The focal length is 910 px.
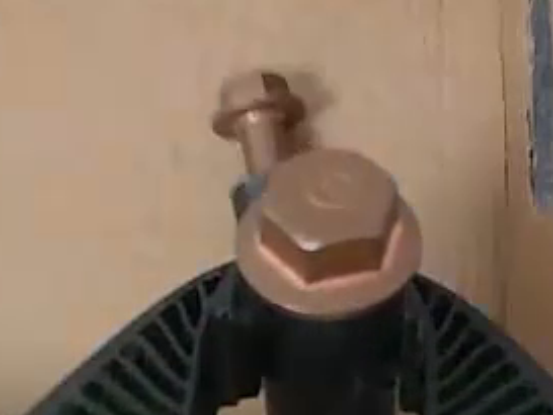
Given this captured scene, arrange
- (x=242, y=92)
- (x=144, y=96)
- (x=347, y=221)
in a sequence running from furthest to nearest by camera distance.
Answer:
(x=144, y=96), (x=242, y=92), (x=347, y=221)

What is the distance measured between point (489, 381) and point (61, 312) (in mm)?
122

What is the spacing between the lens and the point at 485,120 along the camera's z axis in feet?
0.67

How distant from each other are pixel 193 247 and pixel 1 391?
0.158 feet

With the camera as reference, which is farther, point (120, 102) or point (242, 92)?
point (120, 102)

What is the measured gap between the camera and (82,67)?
0.742 ft

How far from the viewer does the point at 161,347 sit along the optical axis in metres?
0.11

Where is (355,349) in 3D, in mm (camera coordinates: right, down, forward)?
(10, 17, 113)

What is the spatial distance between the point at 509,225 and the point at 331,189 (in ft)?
0.30

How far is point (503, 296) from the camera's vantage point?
18.9cm

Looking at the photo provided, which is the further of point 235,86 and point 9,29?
point 9,29

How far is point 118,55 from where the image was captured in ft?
0.74

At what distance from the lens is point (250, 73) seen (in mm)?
200

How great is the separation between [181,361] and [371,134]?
10.8 cm

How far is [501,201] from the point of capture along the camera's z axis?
197 mm

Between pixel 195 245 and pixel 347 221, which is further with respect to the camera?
pixel 195 245

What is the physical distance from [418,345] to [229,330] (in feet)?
0.08

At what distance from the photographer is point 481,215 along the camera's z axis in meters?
0.20

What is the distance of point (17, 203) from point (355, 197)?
4.94 inches

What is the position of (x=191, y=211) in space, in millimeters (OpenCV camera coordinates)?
(-19, 1, 208)

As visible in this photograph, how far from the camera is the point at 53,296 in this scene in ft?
0.68

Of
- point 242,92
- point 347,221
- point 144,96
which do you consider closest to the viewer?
point 347,221

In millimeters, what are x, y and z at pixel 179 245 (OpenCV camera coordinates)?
(-21, 8, 205)
